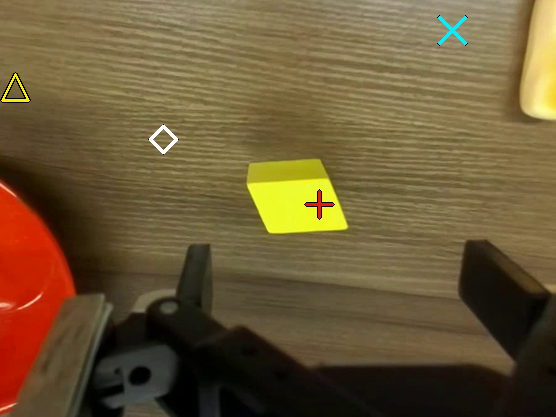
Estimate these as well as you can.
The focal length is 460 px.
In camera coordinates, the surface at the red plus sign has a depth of 23 centimetres.
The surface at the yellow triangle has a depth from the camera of 25 centimetres.
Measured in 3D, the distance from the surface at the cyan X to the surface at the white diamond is 16 centimetres.
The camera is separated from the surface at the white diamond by 26 centimetres.
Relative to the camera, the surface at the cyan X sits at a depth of 24 centimetres.
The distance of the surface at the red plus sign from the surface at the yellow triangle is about 18 centimetres.
